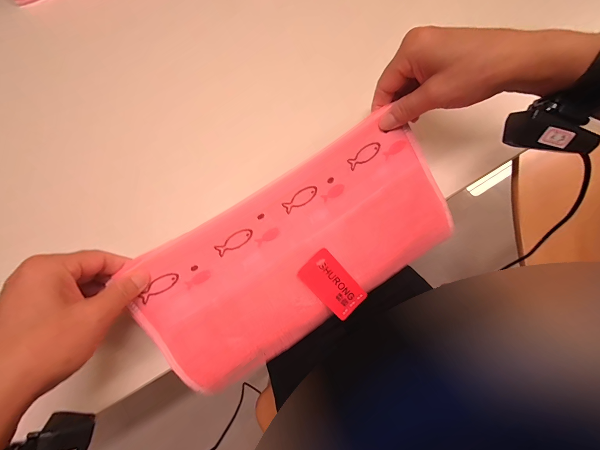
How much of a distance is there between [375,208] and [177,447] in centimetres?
51.0

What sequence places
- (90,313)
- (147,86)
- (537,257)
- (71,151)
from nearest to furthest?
(90,313)
(71,151)
(147,86)
(537,257)

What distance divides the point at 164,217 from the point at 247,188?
8.80 inches

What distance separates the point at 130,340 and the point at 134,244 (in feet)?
1.320

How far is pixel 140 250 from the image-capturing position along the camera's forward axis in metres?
0.643

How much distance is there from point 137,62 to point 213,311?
667 mm

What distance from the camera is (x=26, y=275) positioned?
0.197 m

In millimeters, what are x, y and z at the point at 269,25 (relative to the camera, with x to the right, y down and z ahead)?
(-73, -473, 672)

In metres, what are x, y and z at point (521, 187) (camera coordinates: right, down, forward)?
(0.539, -0.090, 0.688)

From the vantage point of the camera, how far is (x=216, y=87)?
2.372ft

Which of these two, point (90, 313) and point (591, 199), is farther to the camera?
point (591, 199)

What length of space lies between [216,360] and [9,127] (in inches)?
24.67

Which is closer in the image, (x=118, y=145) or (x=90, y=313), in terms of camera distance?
(x=90, y=313)

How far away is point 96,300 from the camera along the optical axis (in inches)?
8.84

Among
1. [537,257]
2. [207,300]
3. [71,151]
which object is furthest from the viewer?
[537,257]

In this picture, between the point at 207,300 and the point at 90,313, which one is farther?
the point at 207,300

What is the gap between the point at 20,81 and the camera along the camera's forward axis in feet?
1.832

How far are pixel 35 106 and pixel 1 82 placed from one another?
0.197 ft

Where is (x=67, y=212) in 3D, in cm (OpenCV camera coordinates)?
(-46.7, -2.4, 56.9)

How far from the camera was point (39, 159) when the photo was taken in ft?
1.821

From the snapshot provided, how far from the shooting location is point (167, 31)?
26.09 inches

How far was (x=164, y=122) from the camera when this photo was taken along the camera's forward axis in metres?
0.700

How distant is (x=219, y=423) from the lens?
1.826 ft
